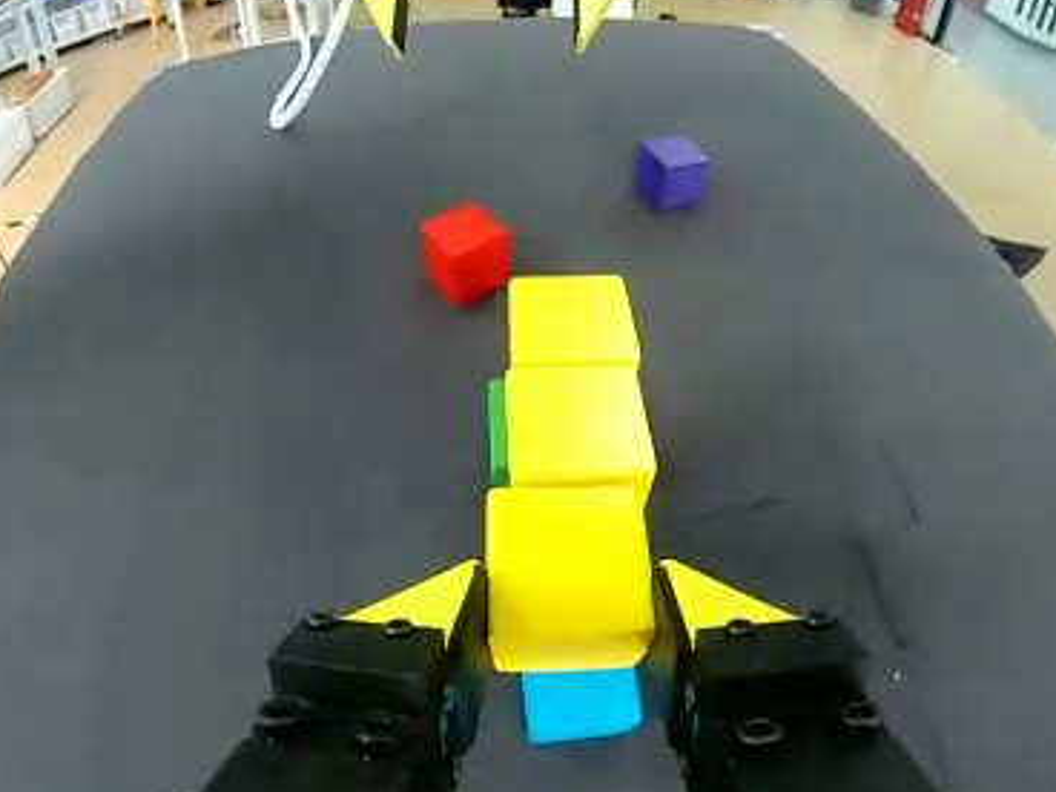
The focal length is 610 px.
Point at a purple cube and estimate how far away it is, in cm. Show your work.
Location: (672, 170)
Edge pixels: (635, 173), (707, 173)
Apparent size = 707 - 635 = 72 px
Actual size ≈ 4.1 cm
Depth = focal length · actual size / apparent size = 610 · 4.1 / 72 = 34.7 cm
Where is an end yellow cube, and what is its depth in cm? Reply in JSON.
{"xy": [569, 569], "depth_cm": 10.2}
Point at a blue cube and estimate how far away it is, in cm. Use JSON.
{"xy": [578, 707], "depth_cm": 13.7}
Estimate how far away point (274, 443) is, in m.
0.214
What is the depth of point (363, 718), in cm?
6.2
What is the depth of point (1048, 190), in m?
2.217
